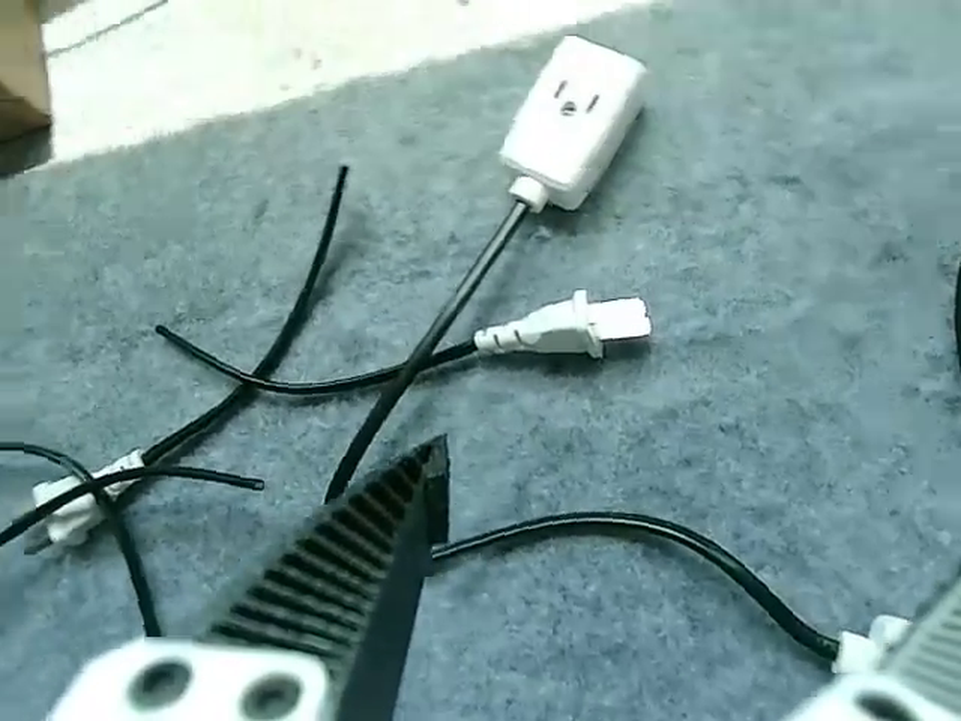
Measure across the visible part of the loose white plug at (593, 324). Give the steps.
Physical span ~ 4.4 cm
Endpoints: (508, 322), (651, 326)
Span in the image = sqrt((651 - 508)**2 + (326 - 322)**2) = 143 px
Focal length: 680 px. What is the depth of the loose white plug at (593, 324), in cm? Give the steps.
Distance from the camera = focal length * physical span / span in the image = 680 * 4.4 / 143 = 20.9 cm
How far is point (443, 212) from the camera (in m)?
0.241
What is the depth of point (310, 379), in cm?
23.8
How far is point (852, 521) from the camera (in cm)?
19.4
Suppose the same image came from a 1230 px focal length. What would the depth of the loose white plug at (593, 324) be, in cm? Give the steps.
Distance from the camera = focal length * physical span / span in the image = 1230 * 4.4 / 143 = 37.8 cm
